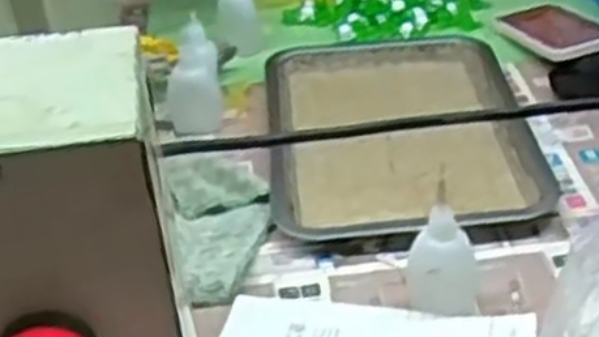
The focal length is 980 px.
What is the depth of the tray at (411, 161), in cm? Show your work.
Edges: (269, 184), (558, 184)
Physical span: about 25.1 cm
Apparent span = 558 - 269 = 289 px
Depth = focal length * physical span / apparent span = 980 * 25.1 / 289 = 85.1 cm
